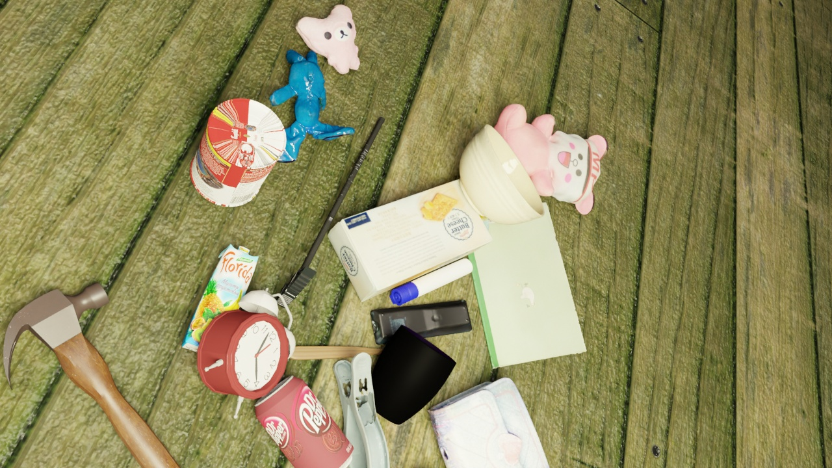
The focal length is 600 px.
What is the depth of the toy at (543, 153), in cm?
98.0
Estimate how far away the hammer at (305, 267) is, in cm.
78.5
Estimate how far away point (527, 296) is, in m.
0.914
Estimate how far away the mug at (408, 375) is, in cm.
74.0
